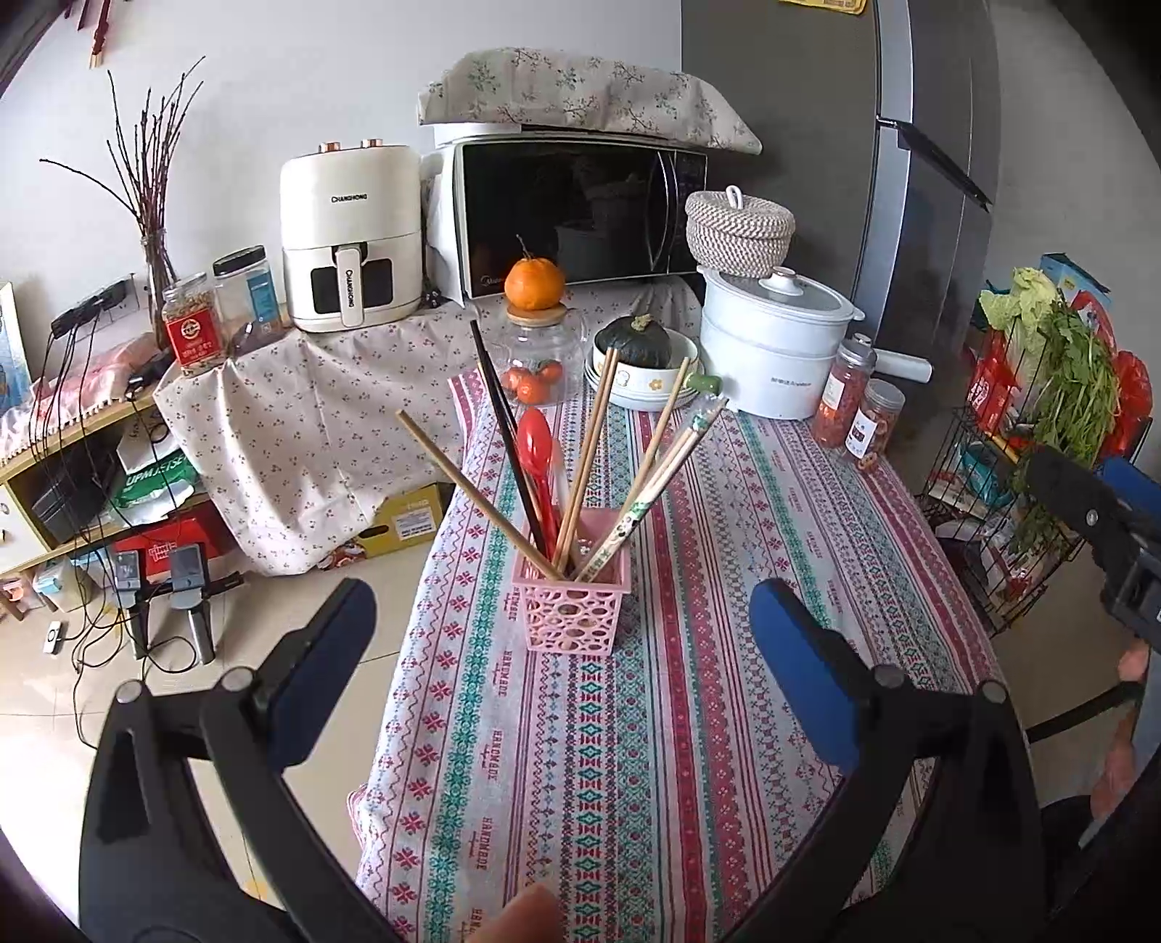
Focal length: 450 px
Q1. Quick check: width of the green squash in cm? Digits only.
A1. 10.3

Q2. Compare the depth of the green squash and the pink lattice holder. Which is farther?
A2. green squash

